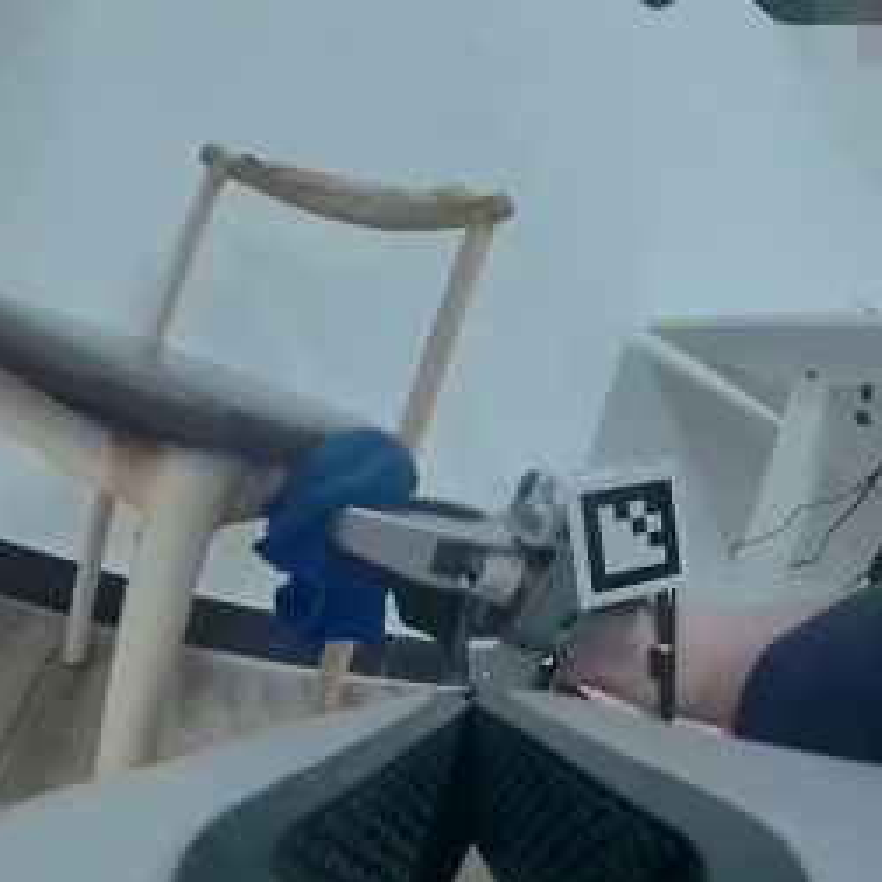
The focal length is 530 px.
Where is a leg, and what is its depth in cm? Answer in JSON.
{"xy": [183, 512], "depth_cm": 20.0}
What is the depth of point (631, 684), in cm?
28.6
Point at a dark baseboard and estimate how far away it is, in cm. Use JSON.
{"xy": [54, 582], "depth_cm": 65.1}
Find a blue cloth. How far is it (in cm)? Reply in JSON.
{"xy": [334, 593], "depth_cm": 27.5}
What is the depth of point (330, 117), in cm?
72.4
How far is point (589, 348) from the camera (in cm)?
94.7
